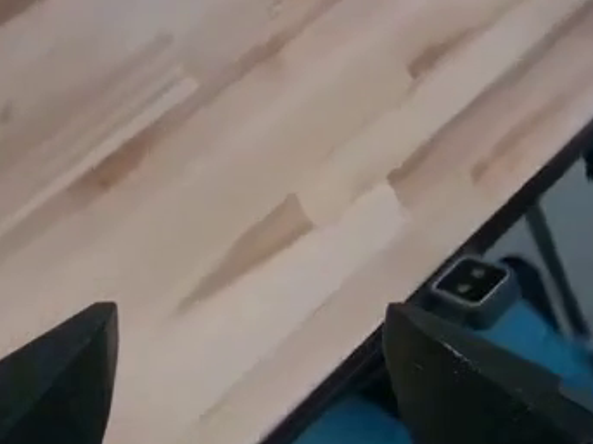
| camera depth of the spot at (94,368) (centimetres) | 8.4 |
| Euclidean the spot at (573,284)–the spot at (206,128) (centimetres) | 219.4 |
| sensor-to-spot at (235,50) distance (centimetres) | 35.2 |
